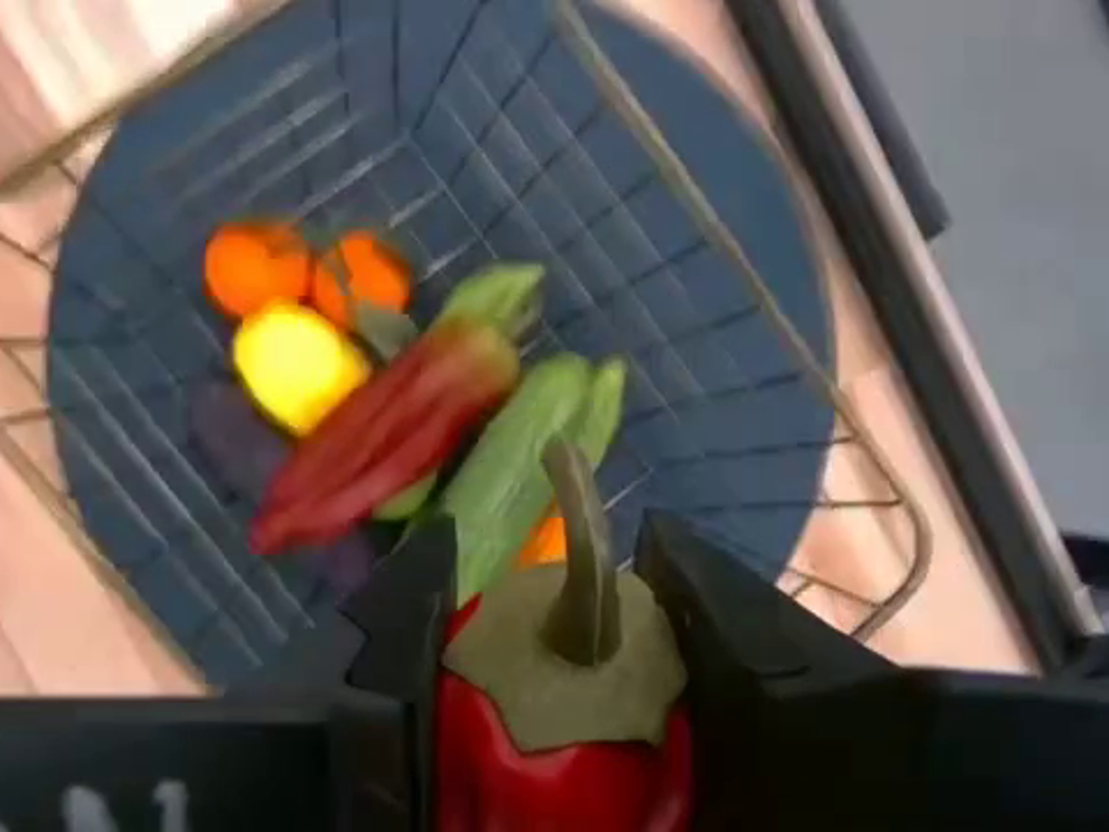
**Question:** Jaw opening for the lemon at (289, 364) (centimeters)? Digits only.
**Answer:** 4.9

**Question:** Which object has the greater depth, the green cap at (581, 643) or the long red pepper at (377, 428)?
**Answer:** long red pepper

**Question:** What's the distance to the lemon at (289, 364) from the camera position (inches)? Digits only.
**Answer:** 11.7

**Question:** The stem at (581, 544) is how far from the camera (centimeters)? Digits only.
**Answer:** 8.2

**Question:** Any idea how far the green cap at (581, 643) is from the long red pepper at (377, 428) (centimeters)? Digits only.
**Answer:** 21.4

